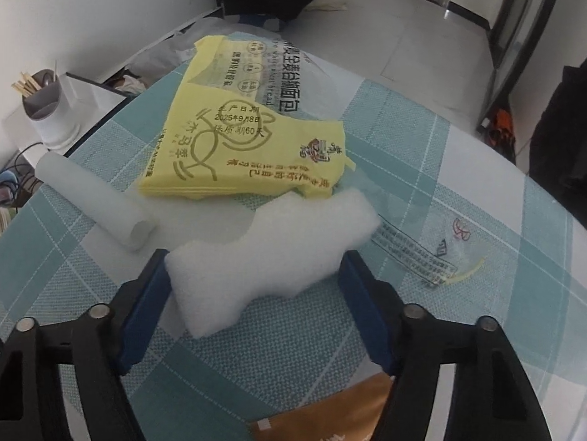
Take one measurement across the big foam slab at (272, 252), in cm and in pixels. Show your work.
True size: about 3.8 cm
Edges: (254, 215), (294, 295)
Apparent size = sqrt((294 - 254)^2 + (295 - 215)^2) = 89 px
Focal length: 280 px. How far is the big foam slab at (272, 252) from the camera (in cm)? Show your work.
Distance from the camera = focal length * true size / apparent size = 280 * 3.8 / 89 = 12.0 cm
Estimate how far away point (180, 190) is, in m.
0.132
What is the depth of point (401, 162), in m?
0.149
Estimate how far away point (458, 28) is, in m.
1.235
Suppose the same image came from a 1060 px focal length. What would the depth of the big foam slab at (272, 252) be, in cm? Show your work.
Distance from the camera = focal length * true size / apparent size = 1060 * 3.8 / 89 = 45.3 cm
